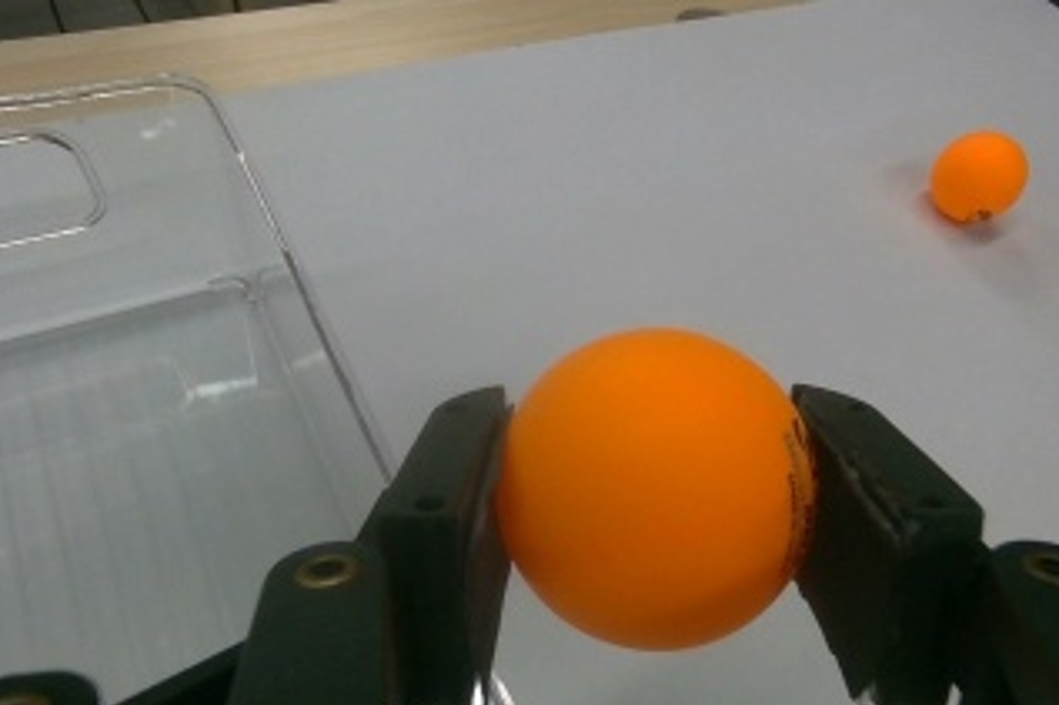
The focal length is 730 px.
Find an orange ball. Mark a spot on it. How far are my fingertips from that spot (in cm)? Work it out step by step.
Where the fingertips would meet: at (640, 449), depth ≈ 11.4 cm
Orange ball: at (983, 165), depth ≈ 31.9 cm
Forward = object depth - fingertip depth = 31.9 - 11.4 = 20.5 cm
Right of the fingertips ≈ 17.0 cm
Down from the fingertips ≈ -11.2 cm
Straight-line distance = sqrt(forward^2 + right^2 + down^2) = sqrt(20.5^2 + 17.0^2 + (-11.2)^2) = 28.9 cm
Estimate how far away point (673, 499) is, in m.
0.067
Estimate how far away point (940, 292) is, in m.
0.315
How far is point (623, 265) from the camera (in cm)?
29.3
